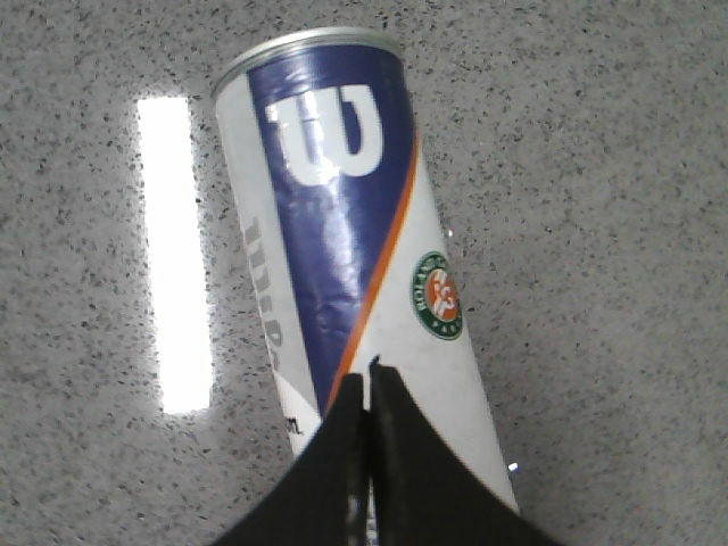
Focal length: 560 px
Give the depth of point <462, 91> relative to the camera.

26.6 centimeters

how far away is point <703, 126> from the camera in this shot

28.1 centimeters

What is the range offset of point <709, 223> behind point <205, 370>?

3.9 centimeters

